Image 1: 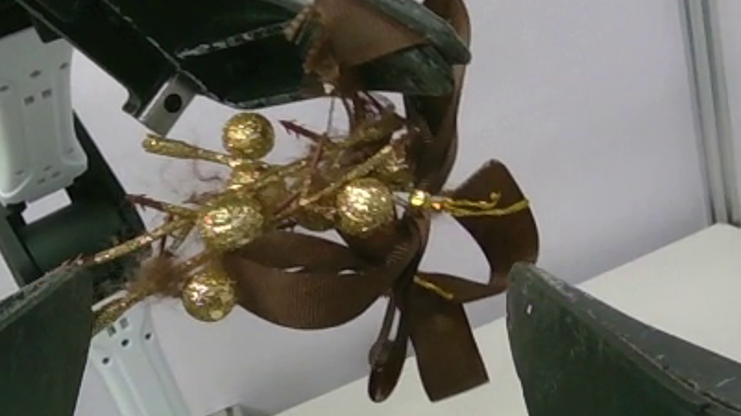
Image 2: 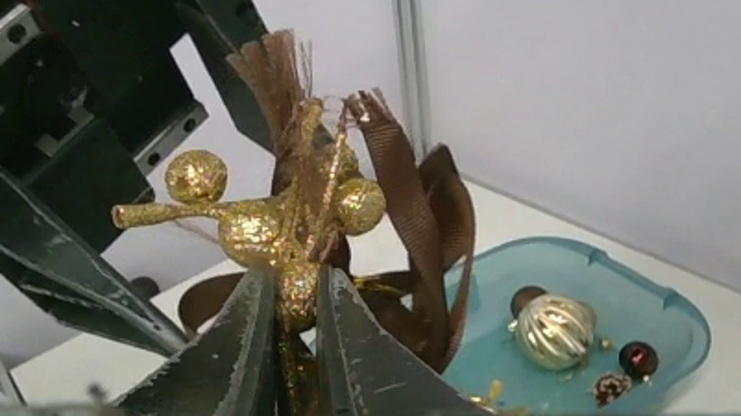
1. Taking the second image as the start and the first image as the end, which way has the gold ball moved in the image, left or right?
Right
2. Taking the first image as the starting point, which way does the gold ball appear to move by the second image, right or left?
Left
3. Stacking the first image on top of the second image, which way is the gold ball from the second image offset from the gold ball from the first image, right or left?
Left
